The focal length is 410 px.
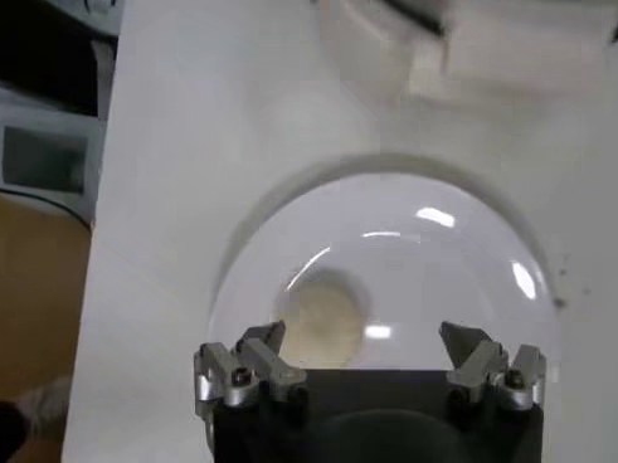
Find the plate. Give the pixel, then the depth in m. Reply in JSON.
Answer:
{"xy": [442, 272], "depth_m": 0.363}

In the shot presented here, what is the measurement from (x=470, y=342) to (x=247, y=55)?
0.309 metres

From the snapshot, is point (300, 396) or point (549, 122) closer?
point (300, 396)

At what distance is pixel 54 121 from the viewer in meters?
0.855

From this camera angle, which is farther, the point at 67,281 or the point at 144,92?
the point at 67,281

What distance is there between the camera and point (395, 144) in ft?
1.205

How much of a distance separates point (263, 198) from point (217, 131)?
0.072m

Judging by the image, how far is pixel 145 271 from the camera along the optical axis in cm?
37.5

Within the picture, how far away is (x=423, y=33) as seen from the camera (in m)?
0.231

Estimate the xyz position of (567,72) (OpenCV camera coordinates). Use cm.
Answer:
(15.3, -9.4, 23.1)

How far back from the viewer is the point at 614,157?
0.364 meters

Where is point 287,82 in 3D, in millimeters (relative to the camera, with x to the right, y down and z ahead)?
(-18, -133, 371)

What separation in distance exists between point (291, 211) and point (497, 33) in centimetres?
20.0

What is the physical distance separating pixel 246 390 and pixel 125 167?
294mm

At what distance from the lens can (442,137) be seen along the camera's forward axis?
0.367 metres

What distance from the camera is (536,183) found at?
0.365m

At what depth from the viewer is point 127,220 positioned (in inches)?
14.82
